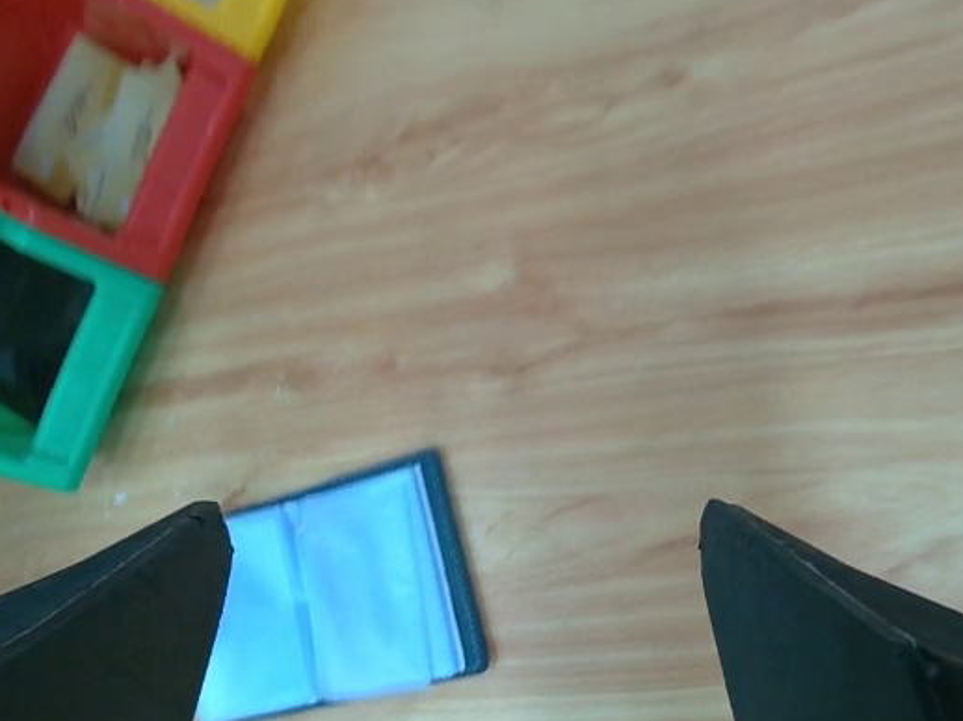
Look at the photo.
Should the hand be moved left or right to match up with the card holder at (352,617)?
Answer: Left.
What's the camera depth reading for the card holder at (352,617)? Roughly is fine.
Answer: 365 millimeters.
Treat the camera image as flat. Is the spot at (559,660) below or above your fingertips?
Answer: Below.
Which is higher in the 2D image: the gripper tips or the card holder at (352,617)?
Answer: The gripper tips.
